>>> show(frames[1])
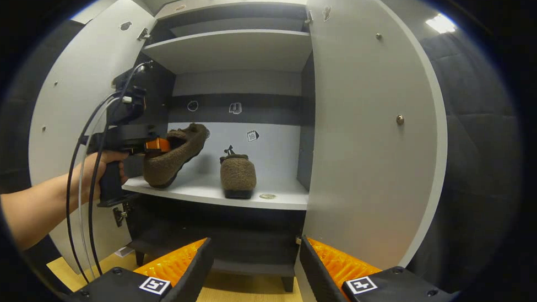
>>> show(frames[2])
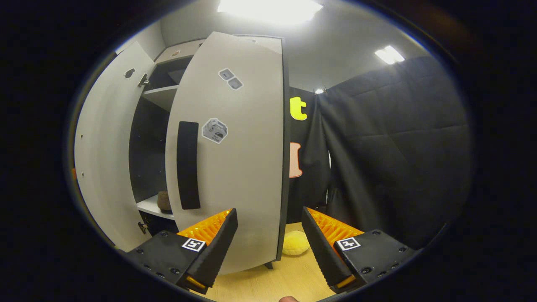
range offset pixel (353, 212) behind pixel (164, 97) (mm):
512
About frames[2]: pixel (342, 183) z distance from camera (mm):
1014
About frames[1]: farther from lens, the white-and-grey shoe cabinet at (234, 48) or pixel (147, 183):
white-and-grey shoe cabinet at (234, 48)
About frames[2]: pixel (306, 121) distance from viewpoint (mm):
1466
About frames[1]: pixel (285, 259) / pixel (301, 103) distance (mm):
560
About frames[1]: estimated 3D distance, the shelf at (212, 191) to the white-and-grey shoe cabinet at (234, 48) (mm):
464
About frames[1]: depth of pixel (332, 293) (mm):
57
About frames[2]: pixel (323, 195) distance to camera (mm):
1182
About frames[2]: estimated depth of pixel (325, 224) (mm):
97
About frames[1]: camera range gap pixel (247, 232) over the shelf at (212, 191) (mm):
116
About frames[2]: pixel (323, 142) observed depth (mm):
1352
